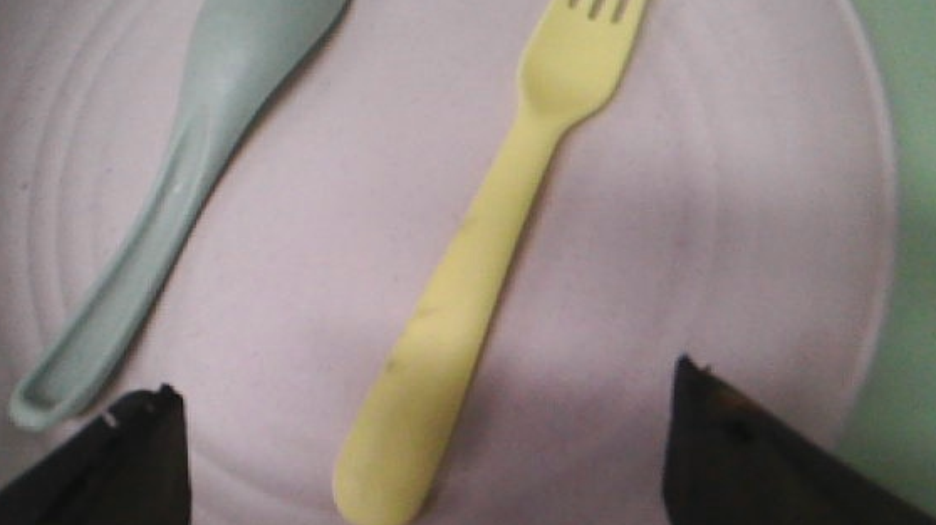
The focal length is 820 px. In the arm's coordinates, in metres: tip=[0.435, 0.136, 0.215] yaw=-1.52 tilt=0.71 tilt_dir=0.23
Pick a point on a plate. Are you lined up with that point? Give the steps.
Plate: at (715, 217)
Going straight down, the gripper lands at: (480, 471)
Gap right in the picture ≈ 0.060 m
Gap up in the picture ≈ 0.059 m
Picture right, in the arm's axes = (cos(yaw), sin(yaw)) = (cos(-1.52), sin(-1.52)) = (0.051, -0.999)
Picture up, in the arm's axes = (-sin(yaw), cos(yaw)) = (0.999, 0.051)
Move = gap right · picture right + gap up · picture up = 0.060 · (0.051, -0.999) + 0.059 · (0.999, 0.051) = (0.062, -0.057) m
New position = tip + move = (0.435, 0.136) + (0.062, -0.057) = (0.497, 0.079) m
Distance to move = √(0.062² + (-0.057)²) = 0.084 m
Lined up (within 0.02 m)? 0.084 ≥ 0.02, so no
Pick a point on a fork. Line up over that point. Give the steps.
Fork: at (572, 62)
Going straight down, the gripper lands at: (480, 471)
Gap right in the picture ≈ 0.029 m
Gap up in the picture ≈ 0.102 m
Picture right, in the arm's axes = (cos(yaw), sin(yaw)) = (cos(-1.52), sin(-1.52)) = (0.051, -0.999)
Picture up, in the arm's axes = (-sin(yaw), cos(yaw)) = (0.999, 0.051)
Move = gap right · picture right + gap up · picture up = 0.029 · (0.051, -0.999) + 0.102 · (0.999, 0.051) = (0.103, -0.024) m
New position = tip + move = (0.435, 0.136) + (0.103, -0.024) = (0.538, 0.112) m
Distance to move = √(0.103² + (-0.024)²) = 0.106 m
Lined up before the move (within 0.02 m)? 0.106 ≥ 0.02, so no
